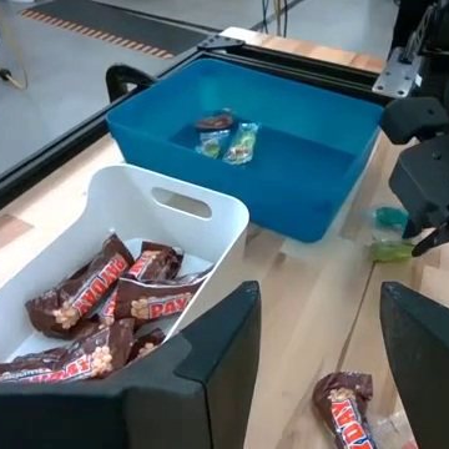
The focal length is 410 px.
From the camera's viewpoint, should the dark brown candy bar at <159, 262> be moved right or left to close the sideways gap to the dark brown-red candy bar at <344, 388>?
right
Suppose a detector swapped the horizontal pixel positions of the dark brown-red candy bar at <344, 388> and the dark brown candy bar at <159, 262>, with x growing rightward. Would the x-value it gives the dark brown candy bar at <159, 262> be too large or too small?
too large
